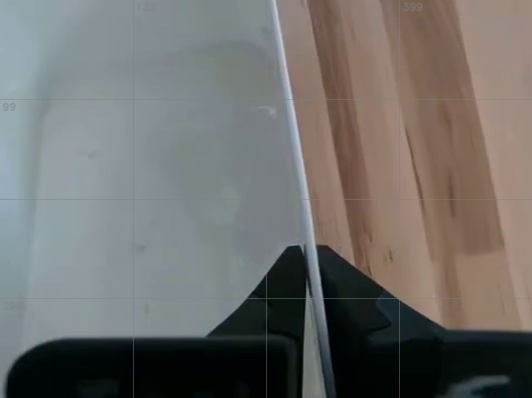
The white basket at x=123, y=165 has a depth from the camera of 24.1 cm.
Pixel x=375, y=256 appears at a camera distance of 21.9 cm.
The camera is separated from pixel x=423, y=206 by 21.7 cm.
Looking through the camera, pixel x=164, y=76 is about 24.3 cm away.
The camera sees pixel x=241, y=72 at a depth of 23.6 cm.
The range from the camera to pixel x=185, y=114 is 23.8 cm.
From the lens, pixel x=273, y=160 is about 22.8 cm away.
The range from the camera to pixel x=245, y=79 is 23.5 cm.
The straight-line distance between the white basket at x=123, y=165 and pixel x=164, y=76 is 6.6 cm.
